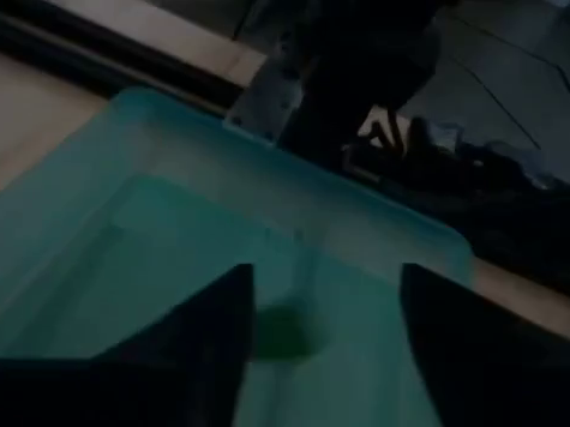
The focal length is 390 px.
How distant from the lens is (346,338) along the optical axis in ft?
0.87

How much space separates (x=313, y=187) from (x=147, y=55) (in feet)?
0.71

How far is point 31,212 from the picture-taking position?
26.0 cm

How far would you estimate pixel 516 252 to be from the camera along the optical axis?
0.36 metres

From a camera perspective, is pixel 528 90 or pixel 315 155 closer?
pixel 315 155

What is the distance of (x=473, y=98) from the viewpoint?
2.68 metres

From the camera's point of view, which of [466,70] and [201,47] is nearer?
[201,47]

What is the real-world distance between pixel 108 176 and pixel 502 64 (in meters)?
3.68

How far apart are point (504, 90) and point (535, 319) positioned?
306.4 centimetres

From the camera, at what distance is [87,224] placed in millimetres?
266

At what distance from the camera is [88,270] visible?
245 millimetres

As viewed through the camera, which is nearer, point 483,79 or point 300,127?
point 300,127

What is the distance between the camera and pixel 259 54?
472 millimetres

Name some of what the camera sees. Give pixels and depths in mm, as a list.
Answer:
- small green bar-shaped block (282, 334): 254 mm

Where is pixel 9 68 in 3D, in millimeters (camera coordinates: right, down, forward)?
(-241, -126, 343)

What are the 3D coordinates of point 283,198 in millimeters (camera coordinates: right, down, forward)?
(-1, -13, 333)

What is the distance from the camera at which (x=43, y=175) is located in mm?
281

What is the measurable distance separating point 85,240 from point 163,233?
0.05m
